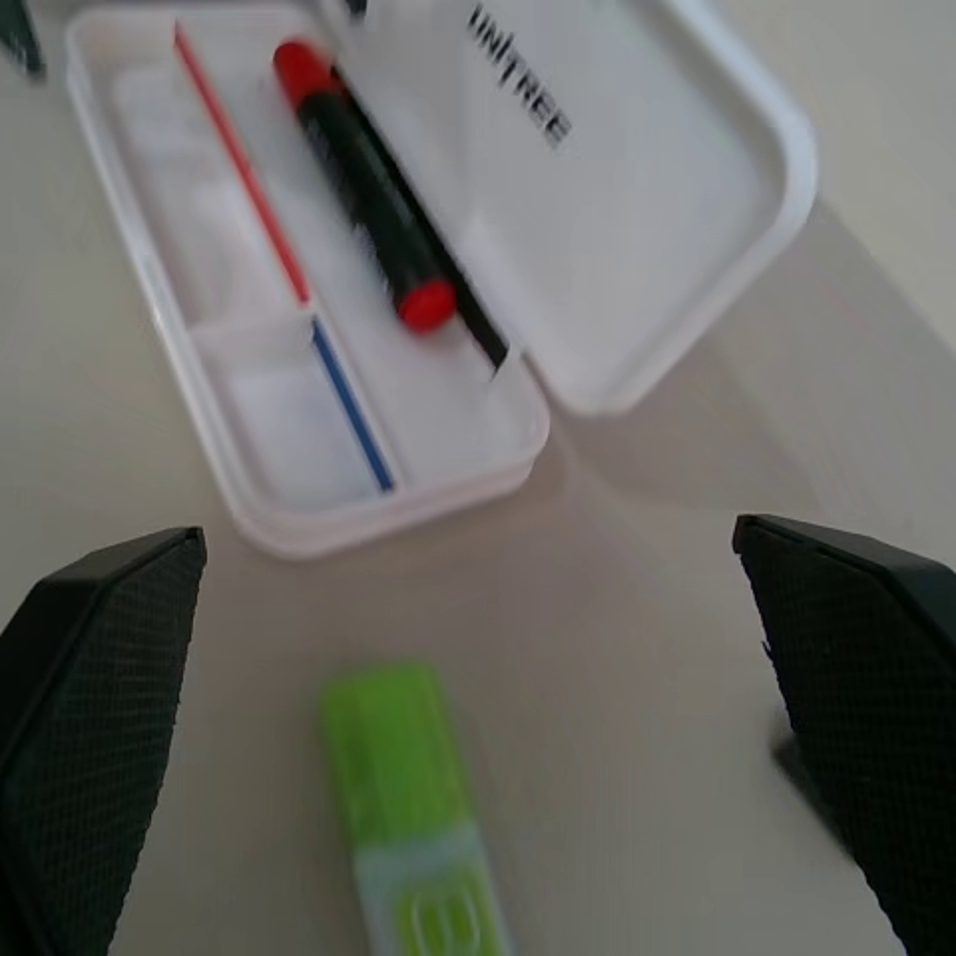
How wide is the red marker, so I know how far to open the claw? Use a full sentence.
Answer: To grasp the red marker, the gripper must open about 17mm.
How far off is the red marker from whoever took this picture? Use a full sentence.
Answer: From the look of it, the red marker is 242mm from the camera.
